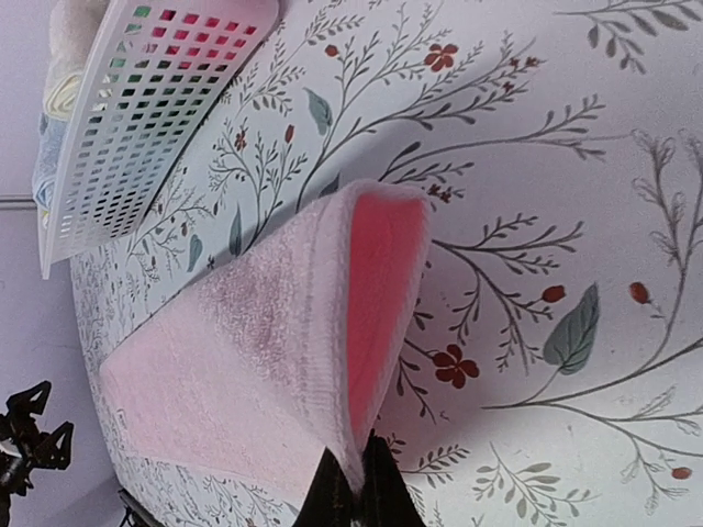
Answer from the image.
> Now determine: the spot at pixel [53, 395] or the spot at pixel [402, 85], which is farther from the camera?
the spot at pixel [53, 395]
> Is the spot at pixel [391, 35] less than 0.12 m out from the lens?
no
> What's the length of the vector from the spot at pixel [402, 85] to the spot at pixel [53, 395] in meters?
0.94 m
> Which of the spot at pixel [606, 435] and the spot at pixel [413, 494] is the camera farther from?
the spot at pixel [413, 494]
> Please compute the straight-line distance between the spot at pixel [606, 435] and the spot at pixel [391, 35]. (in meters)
0.19 m
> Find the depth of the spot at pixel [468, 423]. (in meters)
0.14 m
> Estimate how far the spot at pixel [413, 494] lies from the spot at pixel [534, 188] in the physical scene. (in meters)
0.15 m
